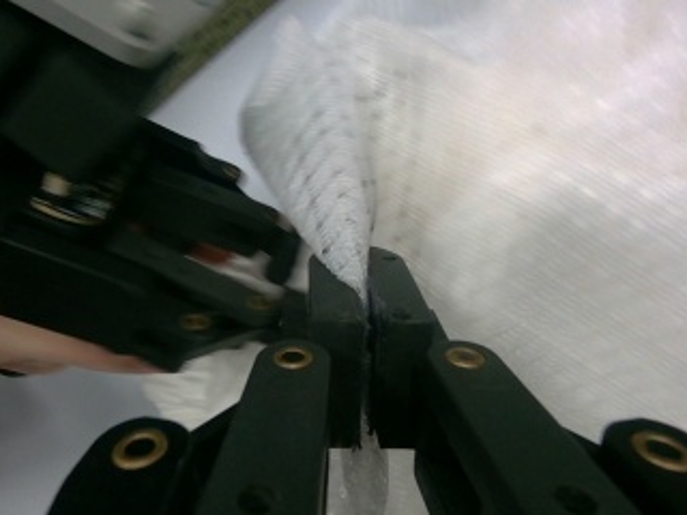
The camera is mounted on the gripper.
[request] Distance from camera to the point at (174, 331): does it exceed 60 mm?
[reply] Yes
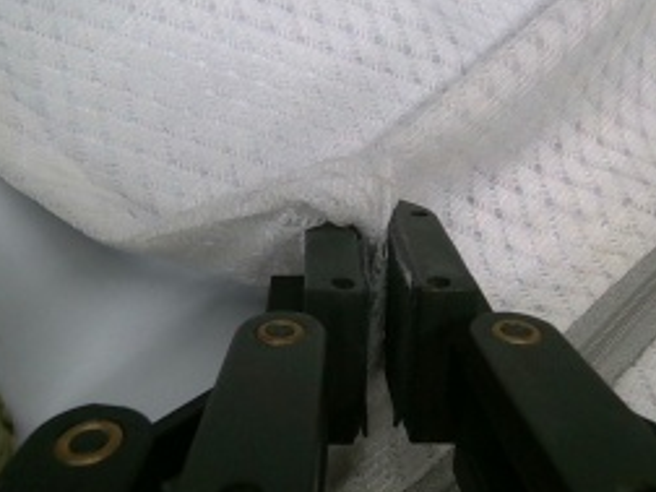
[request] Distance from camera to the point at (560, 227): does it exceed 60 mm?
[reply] Yes
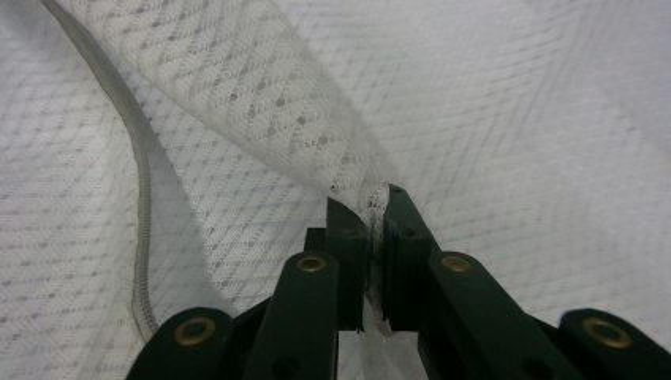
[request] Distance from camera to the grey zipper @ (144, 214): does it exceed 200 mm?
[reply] No
